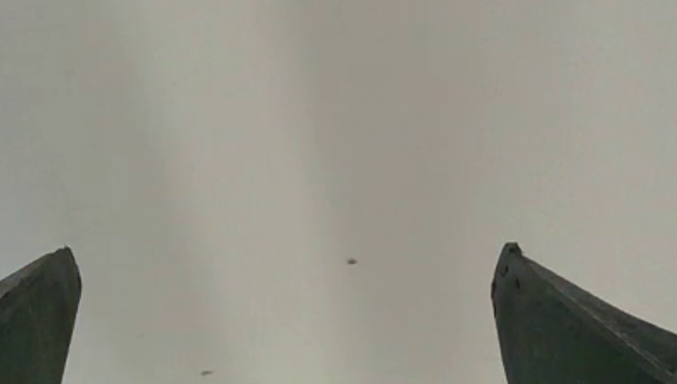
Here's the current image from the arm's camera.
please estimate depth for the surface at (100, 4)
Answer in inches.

11.9

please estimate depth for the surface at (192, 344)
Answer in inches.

12.9

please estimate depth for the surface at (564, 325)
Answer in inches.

4.5

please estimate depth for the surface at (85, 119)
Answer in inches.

12.2

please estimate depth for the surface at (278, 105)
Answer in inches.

12.4

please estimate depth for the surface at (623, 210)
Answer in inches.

13.0

